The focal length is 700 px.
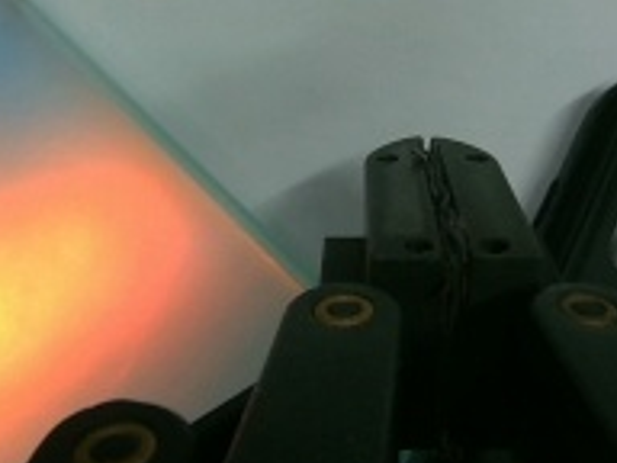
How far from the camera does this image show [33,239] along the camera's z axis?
0.110 metres

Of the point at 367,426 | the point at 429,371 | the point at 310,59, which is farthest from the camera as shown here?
the point at 310,59

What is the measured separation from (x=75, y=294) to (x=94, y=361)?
11mm

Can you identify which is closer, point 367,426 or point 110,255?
point 367,426

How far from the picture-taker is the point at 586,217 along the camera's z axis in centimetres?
10.3

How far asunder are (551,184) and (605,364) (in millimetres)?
63

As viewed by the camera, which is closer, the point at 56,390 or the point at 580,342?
the point at 580,342

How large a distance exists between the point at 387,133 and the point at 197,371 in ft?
0.161

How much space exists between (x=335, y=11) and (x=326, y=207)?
1.51 inches

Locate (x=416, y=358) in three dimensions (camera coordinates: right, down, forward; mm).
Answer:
(12, 13, 75)

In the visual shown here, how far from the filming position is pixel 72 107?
4.62 inches

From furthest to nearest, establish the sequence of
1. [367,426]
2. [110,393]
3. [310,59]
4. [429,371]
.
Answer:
[310,59]
[110,393]
[429,371]
[367,426]

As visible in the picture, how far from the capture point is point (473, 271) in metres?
0.070

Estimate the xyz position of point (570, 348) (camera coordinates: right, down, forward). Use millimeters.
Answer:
(23, 10, 60)

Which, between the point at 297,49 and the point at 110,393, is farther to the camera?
the point at 297,49

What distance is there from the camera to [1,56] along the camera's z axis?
12.0cm

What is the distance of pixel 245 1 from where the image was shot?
0.411 ft

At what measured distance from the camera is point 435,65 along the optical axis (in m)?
0.122

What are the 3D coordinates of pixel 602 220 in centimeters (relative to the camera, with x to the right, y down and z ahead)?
(4.5, -0.2, 10.3)

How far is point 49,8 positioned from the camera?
0.123 meters

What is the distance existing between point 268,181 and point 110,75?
0.109 ft

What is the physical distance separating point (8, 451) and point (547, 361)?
0.075m

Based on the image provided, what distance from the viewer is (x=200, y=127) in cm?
11.7
